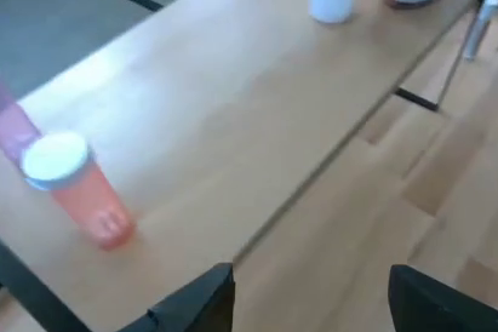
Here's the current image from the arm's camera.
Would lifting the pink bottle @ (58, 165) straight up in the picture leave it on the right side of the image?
no
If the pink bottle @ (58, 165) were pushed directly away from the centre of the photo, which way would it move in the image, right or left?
left
